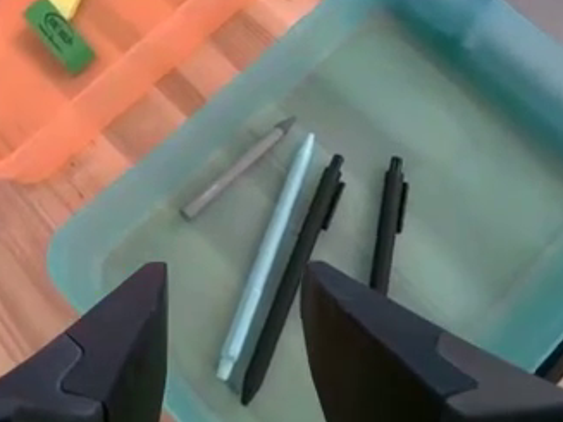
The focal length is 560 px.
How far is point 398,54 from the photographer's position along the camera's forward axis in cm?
35.7

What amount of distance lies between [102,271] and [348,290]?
241 mm

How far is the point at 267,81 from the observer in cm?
33.2

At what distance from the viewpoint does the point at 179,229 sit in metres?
0.316

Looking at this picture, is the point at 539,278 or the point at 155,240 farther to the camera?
the point at 539,278

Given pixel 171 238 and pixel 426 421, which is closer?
pixel 426 421

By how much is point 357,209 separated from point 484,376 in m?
0.266

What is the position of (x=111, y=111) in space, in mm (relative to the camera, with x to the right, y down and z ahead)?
(-97, -57, 306)

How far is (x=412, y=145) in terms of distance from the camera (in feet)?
1.133

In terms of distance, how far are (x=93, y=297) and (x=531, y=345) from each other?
0.785 ft

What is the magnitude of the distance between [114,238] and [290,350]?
0.116 meters

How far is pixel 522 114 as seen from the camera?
346mm

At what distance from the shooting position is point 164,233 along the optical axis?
0.314 metres

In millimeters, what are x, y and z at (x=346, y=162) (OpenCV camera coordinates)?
(37, -29, 338)

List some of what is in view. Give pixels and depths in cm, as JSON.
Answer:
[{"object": "light blue pen", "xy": [259, 278], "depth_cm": 31.2}, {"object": "grey pen", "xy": [231, 173], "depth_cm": 32.3}, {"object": "green eraser", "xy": [61, 33], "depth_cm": 31.7}]

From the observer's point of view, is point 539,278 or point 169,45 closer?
point 169,45

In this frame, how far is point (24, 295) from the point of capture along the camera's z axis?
0.972 feet

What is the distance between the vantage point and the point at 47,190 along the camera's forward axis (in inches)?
12.21
